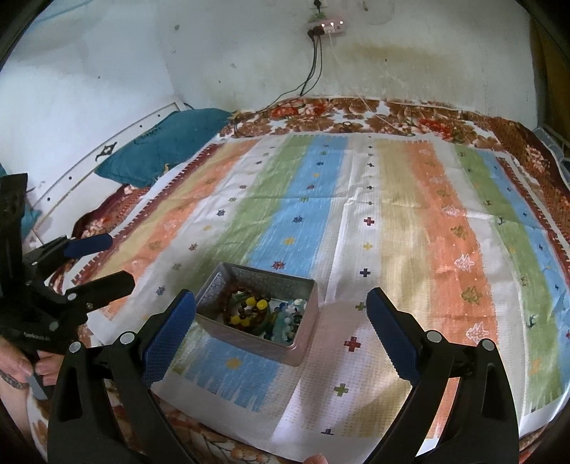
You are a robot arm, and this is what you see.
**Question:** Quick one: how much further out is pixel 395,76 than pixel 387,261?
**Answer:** 380 mm

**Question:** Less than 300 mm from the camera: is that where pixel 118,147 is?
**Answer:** no

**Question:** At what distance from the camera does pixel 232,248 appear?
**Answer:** 409 mm

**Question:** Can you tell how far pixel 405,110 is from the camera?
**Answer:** 715 mm

